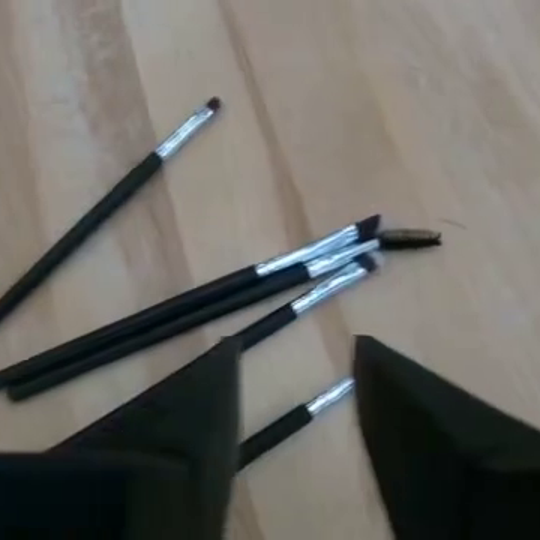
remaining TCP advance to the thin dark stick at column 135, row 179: 8.0 cm
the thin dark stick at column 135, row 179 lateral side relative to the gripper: Left
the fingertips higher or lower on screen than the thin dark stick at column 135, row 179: Lower
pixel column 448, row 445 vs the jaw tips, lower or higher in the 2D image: Lower
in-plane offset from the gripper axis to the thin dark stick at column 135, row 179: 5.1 cm left and 2.6 cm up
